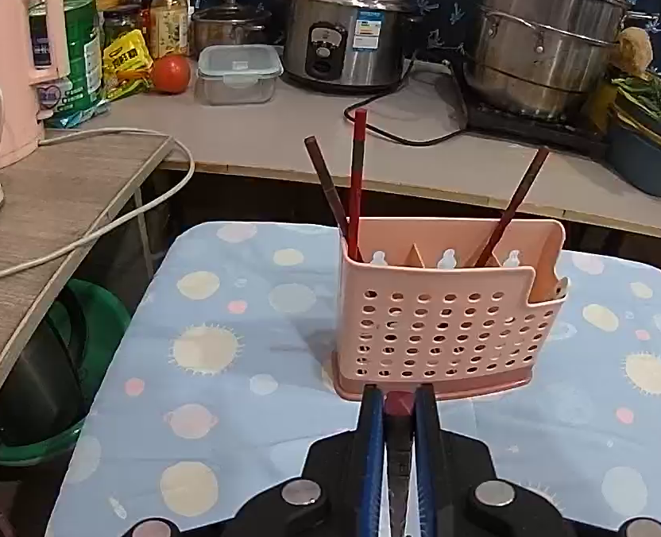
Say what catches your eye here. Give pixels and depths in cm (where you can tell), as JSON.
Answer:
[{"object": "lidded container", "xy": [237, 75], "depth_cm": 76.9}, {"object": "rice cooker", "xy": [351, 19], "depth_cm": 78.4}, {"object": "blue patterned tablecloth", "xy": [237, 391], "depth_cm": 41.2}, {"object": "steel steamer pot", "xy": [550, 23], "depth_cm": 66.5}, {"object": "dark red chopstick", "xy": [399, 509]}, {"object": "counter", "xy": [285, 137], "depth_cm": 72.6}]

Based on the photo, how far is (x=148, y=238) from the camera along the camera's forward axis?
746mm

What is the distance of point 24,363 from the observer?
20.77 inches

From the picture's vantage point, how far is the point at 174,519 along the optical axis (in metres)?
0.314

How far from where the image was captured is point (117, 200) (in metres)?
0.518

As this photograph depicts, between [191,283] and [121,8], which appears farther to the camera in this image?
[121,8]

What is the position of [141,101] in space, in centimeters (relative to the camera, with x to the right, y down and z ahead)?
(-35.7, -30.5, 82.2)

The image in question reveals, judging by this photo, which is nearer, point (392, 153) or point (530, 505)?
point (530, 505)

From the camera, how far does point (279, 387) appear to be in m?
0.419

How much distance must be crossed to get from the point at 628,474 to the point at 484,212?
412mm

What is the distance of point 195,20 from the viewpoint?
0.960 m

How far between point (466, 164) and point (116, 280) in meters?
0.593

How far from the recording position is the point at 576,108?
0.783 metres

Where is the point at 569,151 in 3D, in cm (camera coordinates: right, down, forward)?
(43.6, -22.0, 80.8)

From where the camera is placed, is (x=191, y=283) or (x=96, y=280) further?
(x=96, y=280)

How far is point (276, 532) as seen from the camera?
2.58 inches

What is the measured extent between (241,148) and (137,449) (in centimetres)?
45.9

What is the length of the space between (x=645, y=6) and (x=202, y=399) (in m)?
1.207
